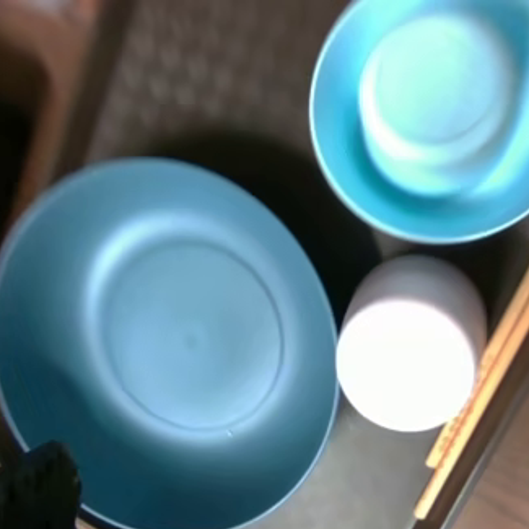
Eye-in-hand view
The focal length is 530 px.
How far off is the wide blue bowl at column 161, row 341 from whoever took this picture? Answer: 12.7 inches
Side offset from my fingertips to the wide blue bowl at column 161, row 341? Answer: Left: 4.0 inches
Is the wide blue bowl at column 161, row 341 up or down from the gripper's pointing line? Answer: Down
